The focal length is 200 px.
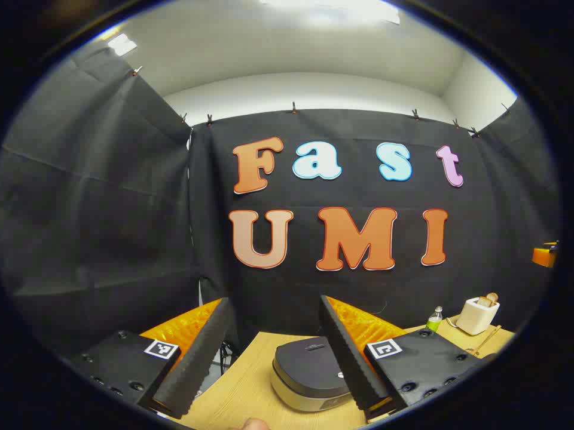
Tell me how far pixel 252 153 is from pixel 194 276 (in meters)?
0.821

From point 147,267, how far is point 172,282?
0.182 metres

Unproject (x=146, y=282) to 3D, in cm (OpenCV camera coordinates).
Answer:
(-53.6, 30.0, 54.8)

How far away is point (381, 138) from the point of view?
0.858 metres

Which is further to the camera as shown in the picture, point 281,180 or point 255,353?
point 281,180

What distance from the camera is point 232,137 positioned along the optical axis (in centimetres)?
99.2

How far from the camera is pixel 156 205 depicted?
696 millimetres

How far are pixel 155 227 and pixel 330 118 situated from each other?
3.547 ft

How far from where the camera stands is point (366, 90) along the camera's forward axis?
3.780 feet

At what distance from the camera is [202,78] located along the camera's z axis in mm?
1212

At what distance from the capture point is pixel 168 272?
0.702 metres

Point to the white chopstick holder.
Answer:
(477,316)

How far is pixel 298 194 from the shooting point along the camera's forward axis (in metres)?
0.871

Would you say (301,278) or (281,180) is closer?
(301,278)

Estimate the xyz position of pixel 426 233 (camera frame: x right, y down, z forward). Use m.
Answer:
(0.678, 0.099, 0.741)

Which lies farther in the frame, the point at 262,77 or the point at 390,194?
the point at 262,77

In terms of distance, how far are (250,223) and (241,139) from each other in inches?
21.43

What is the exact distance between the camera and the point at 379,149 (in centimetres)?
84.7

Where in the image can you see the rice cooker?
[308,373]
